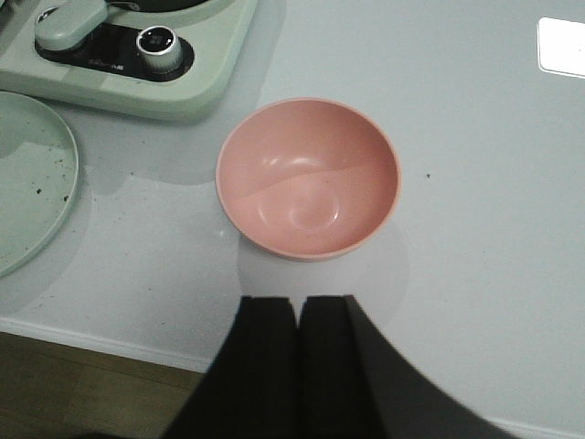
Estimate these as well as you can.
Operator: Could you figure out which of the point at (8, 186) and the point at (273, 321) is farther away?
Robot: the point at (8, 186)
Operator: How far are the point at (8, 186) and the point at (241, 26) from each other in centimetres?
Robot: 23.4 cm
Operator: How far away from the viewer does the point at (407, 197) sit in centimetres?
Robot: 37.0 cm
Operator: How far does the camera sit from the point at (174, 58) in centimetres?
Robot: 34.8 cm
